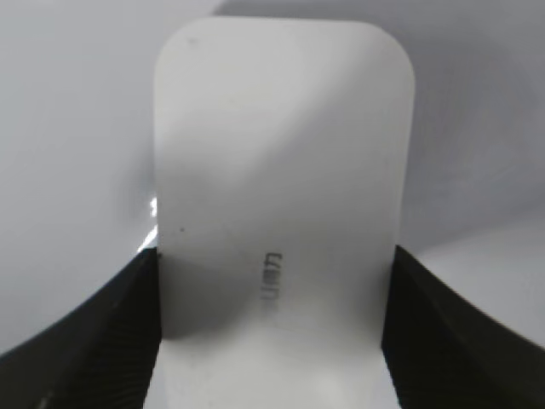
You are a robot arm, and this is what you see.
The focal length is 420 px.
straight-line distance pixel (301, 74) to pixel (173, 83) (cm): 3.1
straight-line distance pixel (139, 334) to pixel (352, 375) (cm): 5.9
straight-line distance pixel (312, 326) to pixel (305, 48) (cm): 7.2
